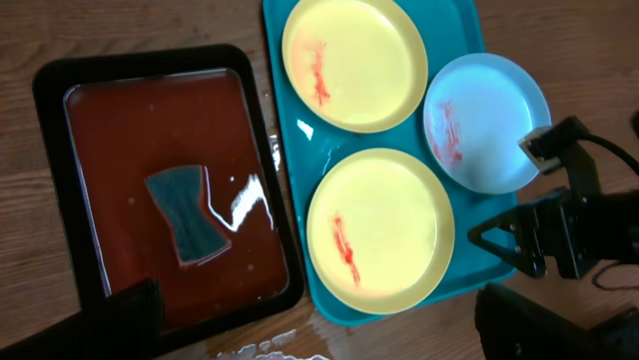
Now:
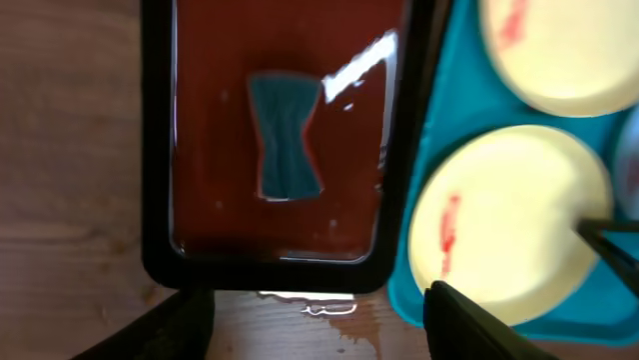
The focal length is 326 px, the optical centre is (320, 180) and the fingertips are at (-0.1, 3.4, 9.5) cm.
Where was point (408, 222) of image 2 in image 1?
[308, 249]
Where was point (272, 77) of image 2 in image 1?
[162, 174]
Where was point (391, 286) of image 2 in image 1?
[317, 302]
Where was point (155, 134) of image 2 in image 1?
[80, 247]
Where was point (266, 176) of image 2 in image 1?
[180, 246]
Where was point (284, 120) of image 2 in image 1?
[180, 200]
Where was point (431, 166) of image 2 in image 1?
[308, 201]
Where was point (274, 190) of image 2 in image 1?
[189, 254]
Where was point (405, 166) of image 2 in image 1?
[287, 207]
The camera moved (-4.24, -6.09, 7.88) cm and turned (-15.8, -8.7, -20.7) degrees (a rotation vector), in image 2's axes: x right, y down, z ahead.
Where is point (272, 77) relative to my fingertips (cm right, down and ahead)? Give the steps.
In image 1: (162, 174)
Lens distortion: small
Corrected for the turn = (162, 174) rotated by (15.8, 8.7, 20.7) degrees = (239, 38)
Shift in y = 38 - 77 = -39 px
Pixels from centre = 38 - 180 = -142 px
Depth = (focal length × move down - pixels from centre × move ahead) / shift = (326 × (-6.09) - (-142) × 7.88) / (-39) = (-1985.34 - (-1118.96)) / (-39) = -866.38 / (-39) = 22.2 cm
Right of the camera = (x - centre x) × depth / focal length = (272 - 320) × 22.2 / 326 = -3.3 cm
Down from the camera = (y - centre y) × depth / focal length = (77 - 180) × 22.2 / 326 = -7.0 cm
From the fingertips = (right, down, depth) - fingertips = (-3.3, -7.0, 22.2) - (-0.1, 3.4, 9.5) = (-3.2, -10.4, 12.7) cm
Would closing now pinch that exact spot? no
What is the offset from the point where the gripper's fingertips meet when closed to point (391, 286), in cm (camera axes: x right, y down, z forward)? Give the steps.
In image 1: (317, 302)
Lens distortion: small
Corrected for the turn = (317, 302) rotated by (15.8, 8.7, 20.7) degrees = (340, 209)
Shift in y = 209 - 286 = -77 px
Pixels from centre = 209 - 180 = 29 px
Depth = (focal length × move down - pixels from centre × move ahead) / shift = (326 × (-6.09) - 29 × 7.88) / (-77) = (-1985.34 - 228.52) / (-77) = -2213.86 / (-77) = 28.8 cm
Right of the camera = (x - centre x) × depth / focal length = (391 - 320) × 28.8 / 326 = 6.3 cm
Down from the camera = (y - centre y) × depth / focal length = (286 - 180) × 28.8 / 326 = 9.4 cm
From the fingertips = (right, down, depth) - fingertips = (6.3, 9.4, 28.8) - (-0.1, 3.4, 9.5) = (6.4, 6.0, 19.3) cm
Would closing now pinch that exact spot? no
